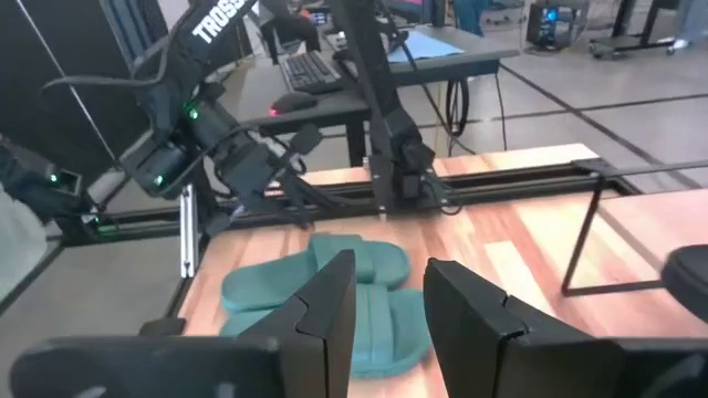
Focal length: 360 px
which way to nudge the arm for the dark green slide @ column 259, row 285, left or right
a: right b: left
b: left

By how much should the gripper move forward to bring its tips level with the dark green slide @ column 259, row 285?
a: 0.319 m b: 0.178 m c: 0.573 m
a: 0.319 m

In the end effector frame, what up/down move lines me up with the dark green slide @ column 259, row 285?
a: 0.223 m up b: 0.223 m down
b: 0.223 m down

